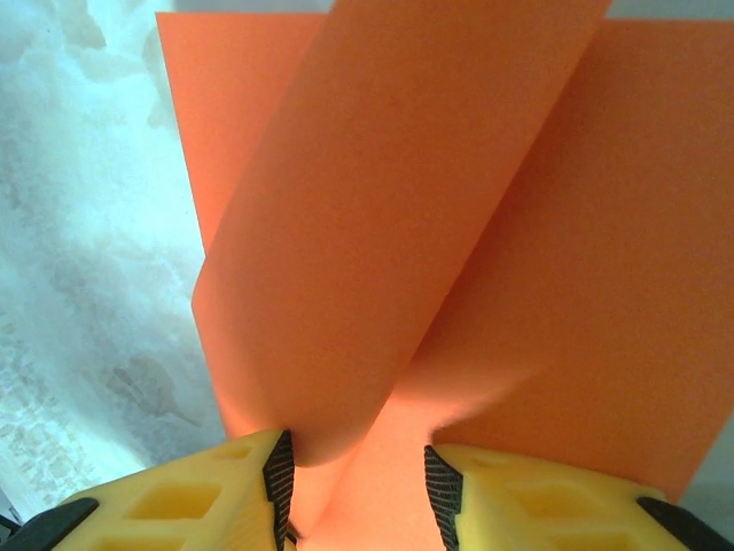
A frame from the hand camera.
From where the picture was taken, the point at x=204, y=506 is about 2.8 inches away.
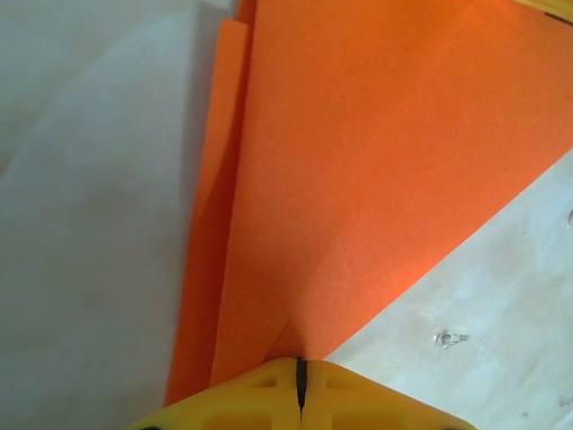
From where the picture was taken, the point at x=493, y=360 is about 5.0 inches away.
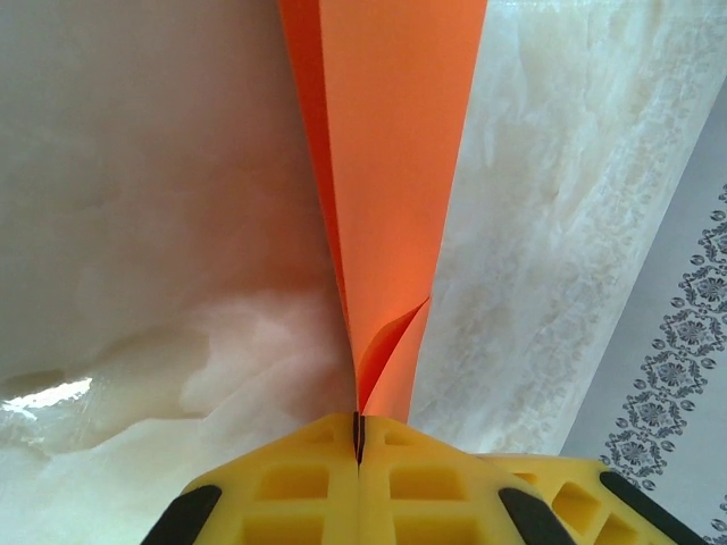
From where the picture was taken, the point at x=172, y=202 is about 3.5 inches away.
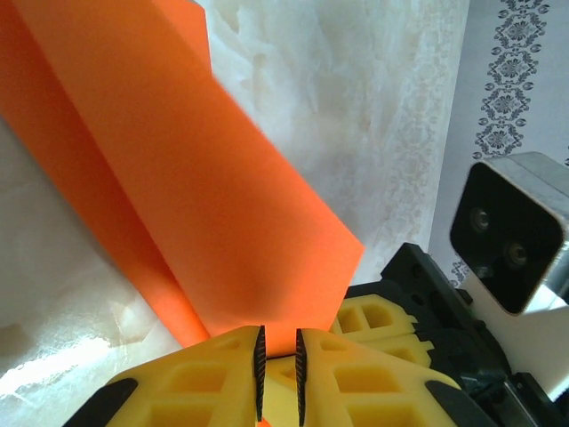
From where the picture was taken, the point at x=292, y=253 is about 3.8 inches away.
